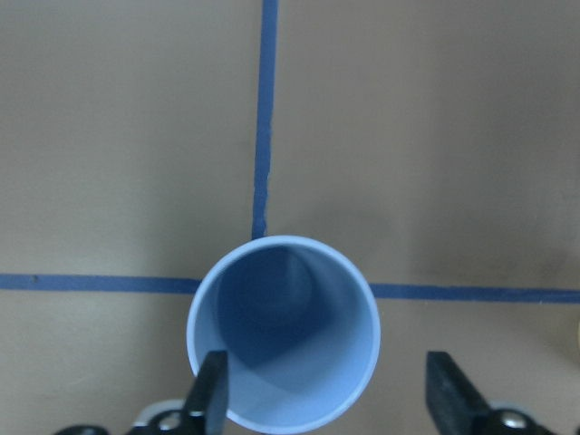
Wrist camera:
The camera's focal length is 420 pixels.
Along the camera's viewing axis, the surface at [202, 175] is 31.9 centimeters out.
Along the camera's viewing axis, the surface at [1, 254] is 31.2 centimeters out.
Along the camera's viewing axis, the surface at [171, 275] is 32.0 centimeters out.
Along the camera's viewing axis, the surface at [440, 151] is 33.1 centimeters out.
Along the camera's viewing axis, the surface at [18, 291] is 31.4 centimeters out.
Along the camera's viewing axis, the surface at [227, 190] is 32.1 centimeters out.
